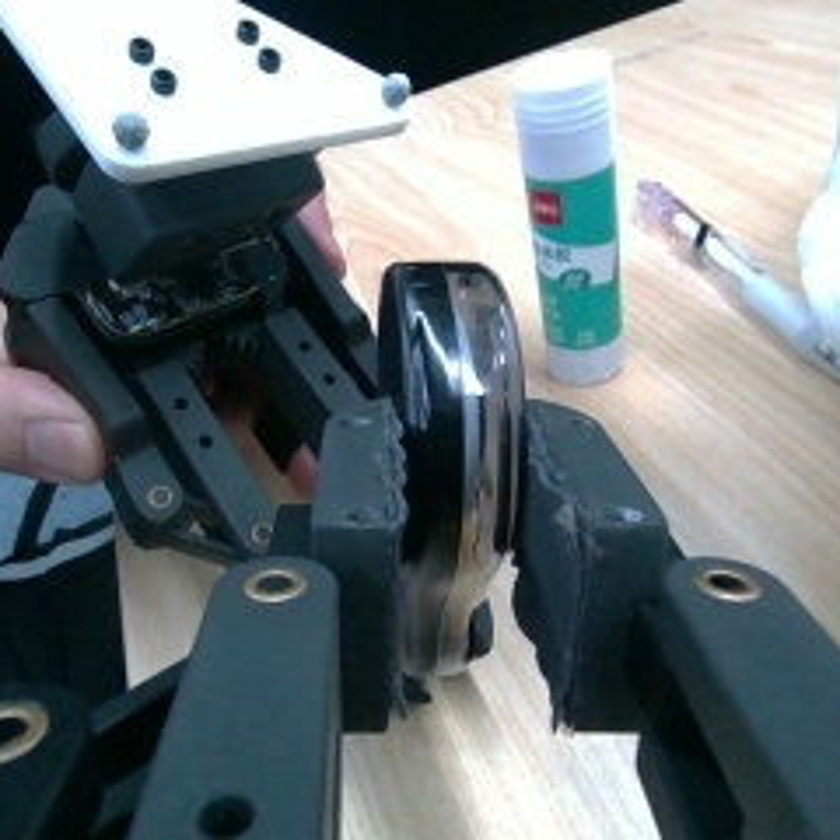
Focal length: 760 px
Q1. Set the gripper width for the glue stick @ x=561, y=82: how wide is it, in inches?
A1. About 1.0 in.

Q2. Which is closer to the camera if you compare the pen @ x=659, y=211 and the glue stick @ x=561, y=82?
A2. The glue stick.

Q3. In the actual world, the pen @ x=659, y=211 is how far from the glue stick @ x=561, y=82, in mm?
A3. About 141 mm.

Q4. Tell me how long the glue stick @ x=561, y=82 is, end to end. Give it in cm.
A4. About 9.7 cm.

